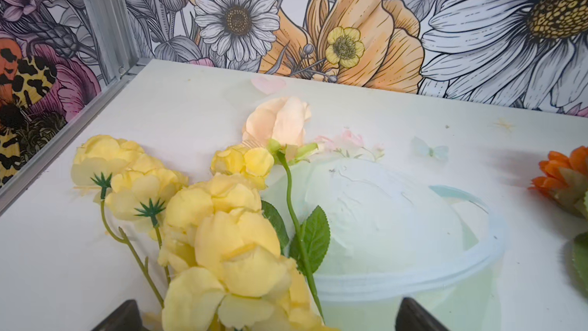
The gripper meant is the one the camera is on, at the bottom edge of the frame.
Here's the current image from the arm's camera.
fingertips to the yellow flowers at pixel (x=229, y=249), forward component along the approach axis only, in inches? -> 0.7 in
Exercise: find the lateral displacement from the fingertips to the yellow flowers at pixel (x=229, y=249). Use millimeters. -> 17 mm to the left
